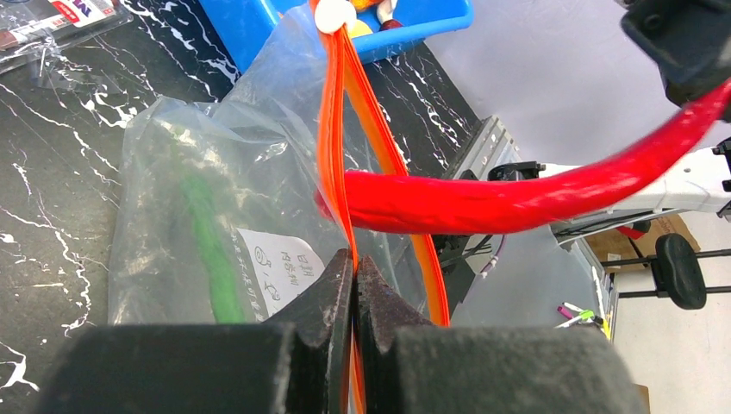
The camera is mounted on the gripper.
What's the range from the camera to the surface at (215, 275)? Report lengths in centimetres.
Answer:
29.9 centimetres
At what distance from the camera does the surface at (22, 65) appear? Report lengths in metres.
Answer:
0.308 metres
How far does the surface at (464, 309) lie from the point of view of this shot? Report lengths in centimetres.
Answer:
56.7 centimetres
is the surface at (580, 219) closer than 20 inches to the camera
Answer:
no
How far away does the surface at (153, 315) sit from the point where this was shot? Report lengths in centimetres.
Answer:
31.0 centimetres
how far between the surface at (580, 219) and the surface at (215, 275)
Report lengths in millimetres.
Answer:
768 millimetres
